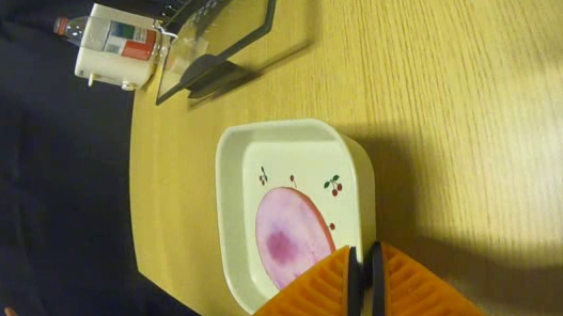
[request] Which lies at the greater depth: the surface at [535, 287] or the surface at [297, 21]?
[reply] The surface at [297, 21] is farther.
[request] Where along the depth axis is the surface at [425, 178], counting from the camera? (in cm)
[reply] That's 17 centimetres.
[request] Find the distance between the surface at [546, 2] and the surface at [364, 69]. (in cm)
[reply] 12 centimetres
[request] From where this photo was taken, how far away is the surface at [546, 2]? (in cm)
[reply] 11 centimetres, roughly.
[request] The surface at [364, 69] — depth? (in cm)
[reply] The surface at [364, 69] sits about 21 centimetres away.
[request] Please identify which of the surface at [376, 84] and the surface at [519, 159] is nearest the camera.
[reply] Closer: the surface at [519, 159]
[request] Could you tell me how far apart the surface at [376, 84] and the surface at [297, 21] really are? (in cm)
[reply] 12 centimetres or so.
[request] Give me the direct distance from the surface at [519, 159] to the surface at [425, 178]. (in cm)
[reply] About 5 centimetres.
